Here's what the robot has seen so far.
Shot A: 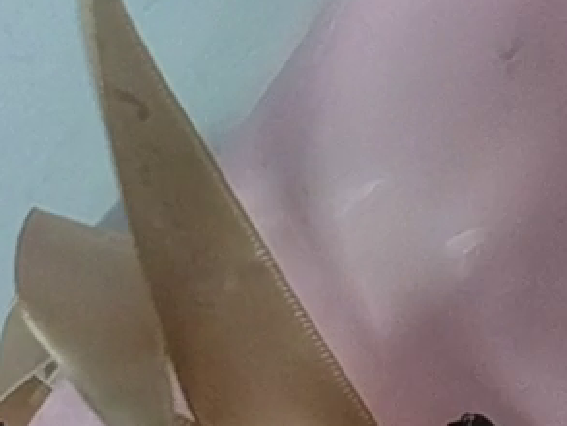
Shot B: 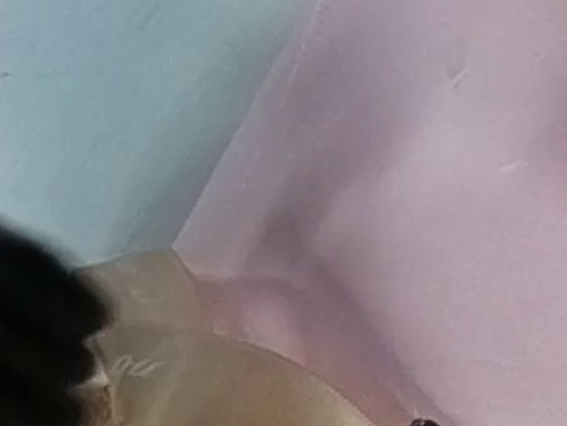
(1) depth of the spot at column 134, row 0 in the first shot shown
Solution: ~7.8 in
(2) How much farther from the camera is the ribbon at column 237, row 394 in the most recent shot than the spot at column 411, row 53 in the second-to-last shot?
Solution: 0.9 in
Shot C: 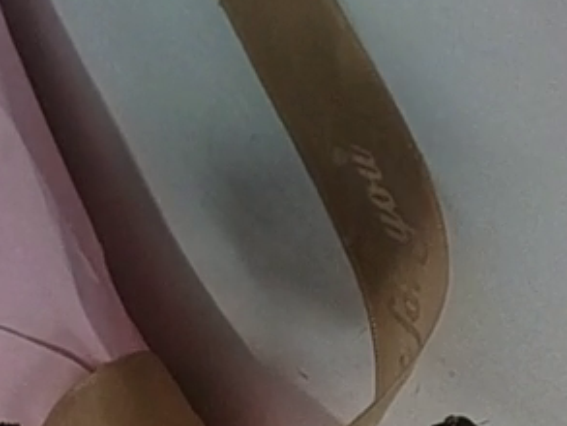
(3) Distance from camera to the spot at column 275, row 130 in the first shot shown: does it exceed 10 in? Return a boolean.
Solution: false
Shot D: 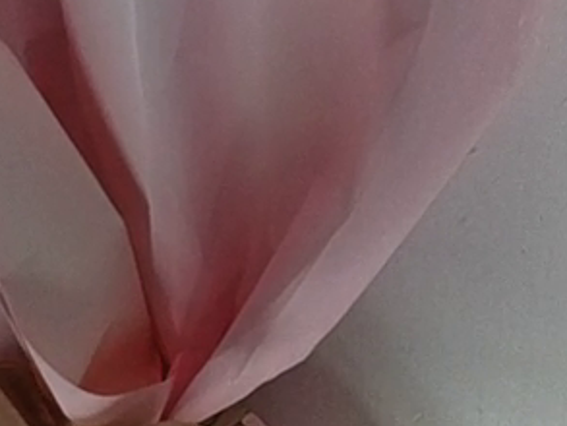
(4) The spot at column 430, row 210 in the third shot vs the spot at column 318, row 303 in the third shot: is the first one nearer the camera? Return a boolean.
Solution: true
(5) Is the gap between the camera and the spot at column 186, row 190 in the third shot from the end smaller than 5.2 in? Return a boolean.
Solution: false
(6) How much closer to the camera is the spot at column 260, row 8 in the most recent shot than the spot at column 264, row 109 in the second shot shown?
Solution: 2.0 in
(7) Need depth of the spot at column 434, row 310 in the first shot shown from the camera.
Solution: ~4.9 in
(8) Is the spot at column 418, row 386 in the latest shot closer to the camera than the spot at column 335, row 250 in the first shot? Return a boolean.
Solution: false
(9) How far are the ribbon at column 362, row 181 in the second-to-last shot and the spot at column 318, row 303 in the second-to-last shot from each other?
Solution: ~1.3 in
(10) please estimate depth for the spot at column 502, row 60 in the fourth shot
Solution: ~4.9 in
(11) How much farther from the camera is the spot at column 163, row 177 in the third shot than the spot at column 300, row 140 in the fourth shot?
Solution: 1.8 in
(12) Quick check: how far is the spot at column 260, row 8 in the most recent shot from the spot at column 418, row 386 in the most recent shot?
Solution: ~4.2 in
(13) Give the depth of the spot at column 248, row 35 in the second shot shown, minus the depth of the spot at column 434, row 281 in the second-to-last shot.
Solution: 3.1 in
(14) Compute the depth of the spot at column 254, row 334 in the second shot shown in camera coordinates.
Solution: ~6.5 in
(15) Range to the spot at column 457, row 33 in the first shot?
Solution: ~5.0 in
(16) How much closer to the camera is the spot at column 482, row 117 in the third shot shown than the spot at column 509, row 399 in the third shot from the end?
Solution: 1.0 in
